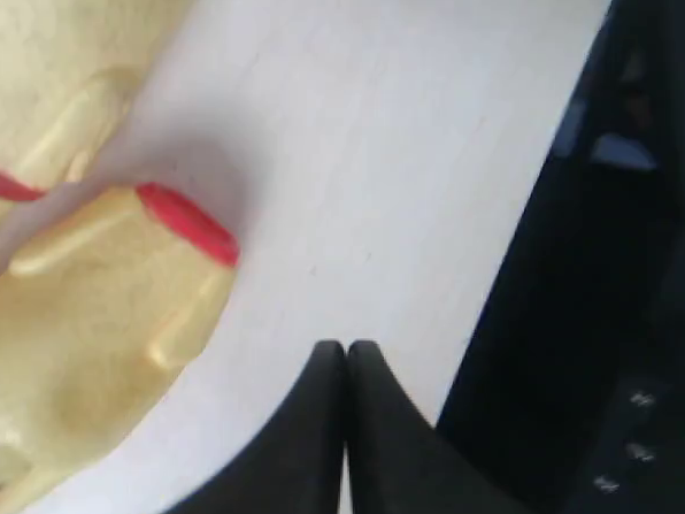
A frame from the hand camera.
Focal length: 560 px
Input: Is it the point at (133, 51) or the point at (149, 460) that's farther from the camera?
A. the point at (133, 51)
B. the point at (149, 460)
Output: B. the point at (149, 460)
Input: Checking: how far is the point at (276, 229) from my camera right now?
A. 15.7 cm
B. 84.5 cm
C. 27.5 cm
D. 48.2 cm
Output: C. 27.5 cm
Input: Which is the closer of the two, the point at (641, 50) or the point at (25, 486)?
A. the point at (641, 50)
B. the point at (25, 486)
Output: B. the point at (25, 486)
